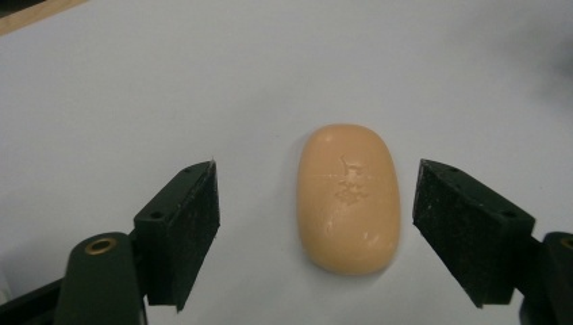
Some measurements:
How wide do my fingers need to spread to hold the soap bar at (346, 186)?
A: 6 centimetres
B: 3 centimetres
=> A
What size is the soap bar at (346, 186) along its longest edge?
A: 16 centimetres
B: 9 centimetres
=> B
